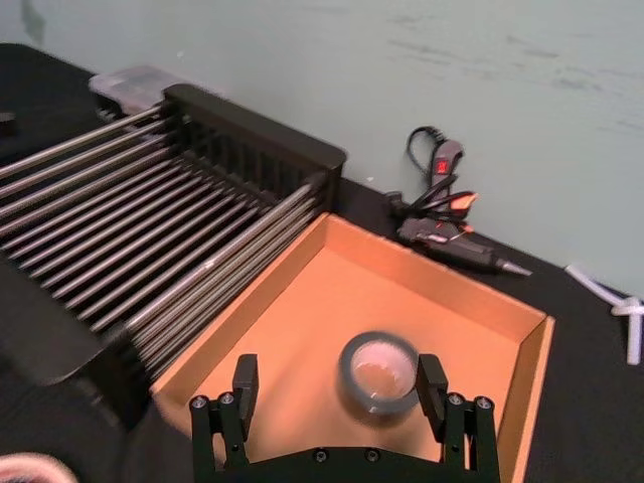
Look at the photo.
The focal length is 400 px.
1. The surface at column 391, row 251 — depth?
Depth: 0.34 meters.
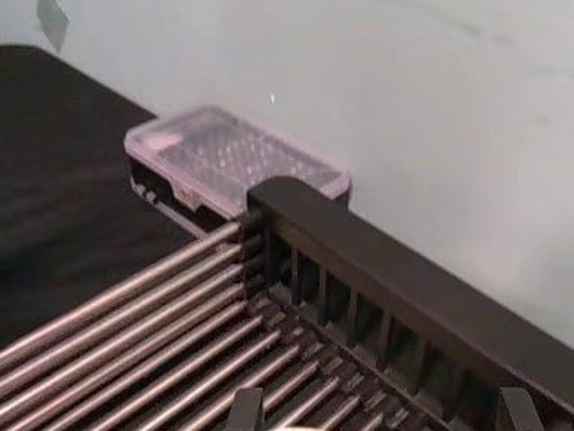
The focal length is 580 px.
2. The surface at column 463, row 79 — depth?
Depth: 0.32 meters.
